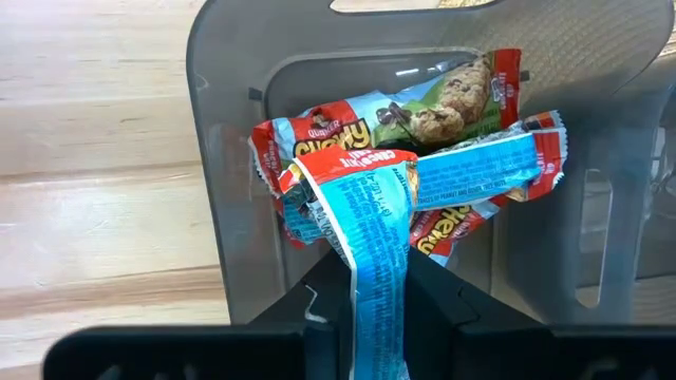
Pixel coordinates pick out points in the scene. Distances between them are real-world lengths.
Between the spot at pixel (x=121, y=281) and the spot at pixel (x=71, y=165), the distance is 2.5 inches.
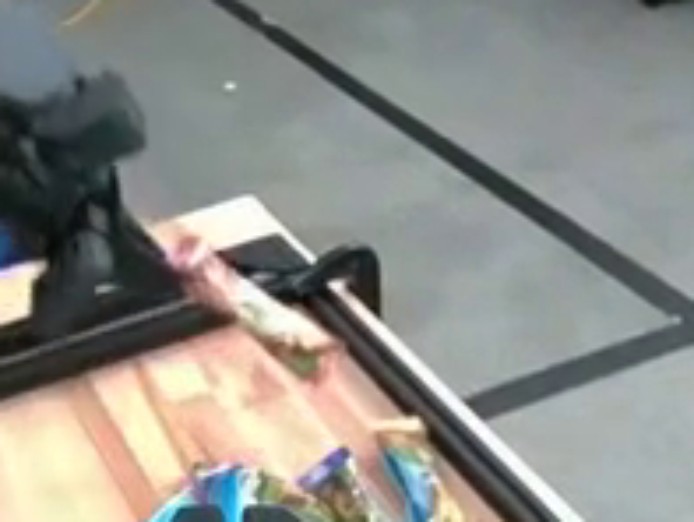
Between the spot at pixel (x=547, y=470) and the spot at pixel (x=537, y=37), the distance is 74.7 inches.
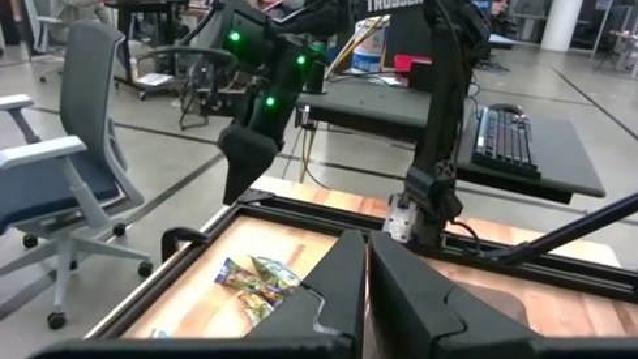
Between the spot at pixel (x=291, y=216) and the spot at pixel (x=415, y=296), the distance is 30.0 inches.
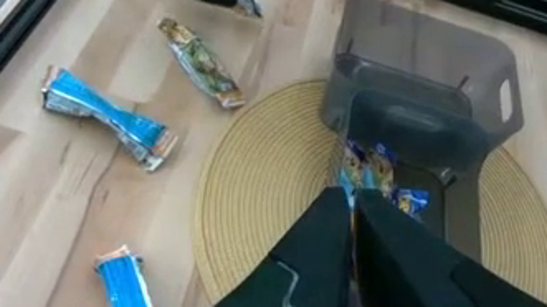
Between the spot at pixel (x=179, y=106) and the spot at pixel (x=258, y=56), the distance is 4.6 inches.
